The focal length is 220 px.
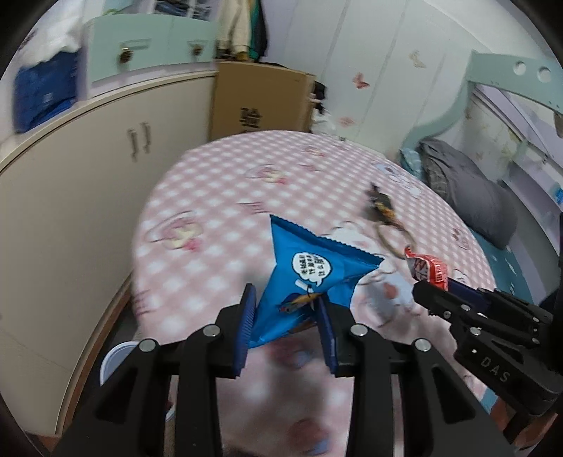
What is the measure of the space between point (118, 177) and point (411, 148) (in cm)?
188.4

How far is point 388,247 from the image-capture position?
23.7 centimetres

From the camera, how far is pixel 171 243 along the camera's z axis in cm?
17.7

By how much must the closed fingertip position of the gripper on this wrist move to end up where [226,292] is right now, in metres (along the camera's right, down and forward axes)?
(-0.043, 0.009, 0.028)

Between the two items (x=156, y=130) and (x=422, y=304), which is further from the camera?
(x=156, y=130)

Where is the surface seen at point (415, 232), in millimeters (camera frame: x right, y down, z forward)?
(194, -4, 277)

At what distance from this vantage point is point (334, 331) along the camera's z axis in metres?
0.076

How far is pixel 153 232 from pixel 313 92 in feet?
4.711

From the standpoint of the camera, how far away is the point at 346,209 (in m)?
0.272

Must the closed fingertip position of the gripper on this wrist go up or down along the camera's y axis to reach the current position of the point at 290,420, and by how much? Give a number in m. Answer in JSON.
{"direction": "down", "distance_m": 0.082}

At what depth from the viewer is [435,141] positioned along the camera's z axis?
122.4 centimetres

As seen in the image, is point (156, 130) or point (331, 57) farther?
point (331, 57)

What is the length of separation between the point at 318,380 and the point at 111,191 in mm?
758

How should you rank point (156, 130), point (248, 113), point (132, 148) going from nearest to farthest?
point (132, 148)
point (156, 130)
point (248, 113)

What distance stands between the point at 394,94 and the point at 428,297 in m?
1.680

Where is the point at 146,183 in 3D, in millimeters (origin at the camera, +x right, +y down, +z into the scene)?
(-536, -201, 712)

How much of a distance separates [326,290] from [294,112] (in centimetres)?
98.4

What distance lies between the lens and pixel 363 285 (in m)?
0.191

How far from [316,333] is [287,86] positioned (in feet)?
3.208

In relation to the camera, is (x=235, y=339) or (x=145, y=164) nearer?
(x=235, y=339)

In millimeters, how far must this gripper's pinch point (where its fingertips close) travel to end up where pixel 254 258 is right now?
63

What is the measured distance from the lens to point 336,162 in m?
0.372

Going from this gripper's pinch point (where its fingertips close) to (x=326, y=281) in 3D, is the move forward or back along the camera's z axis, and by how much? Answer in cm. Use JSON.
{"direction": "back", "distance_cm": 2.9}

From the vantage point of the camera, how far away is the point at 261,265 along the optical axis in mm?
184

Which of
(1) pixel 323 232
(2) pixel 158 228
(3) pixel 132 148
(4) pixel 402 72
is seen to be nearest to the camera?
(2) pixel 158 228

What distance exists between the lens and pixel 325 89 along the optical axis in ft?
4.127

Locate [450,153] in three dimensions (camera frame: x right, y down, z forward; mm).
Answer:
(1204, -585, 1132)
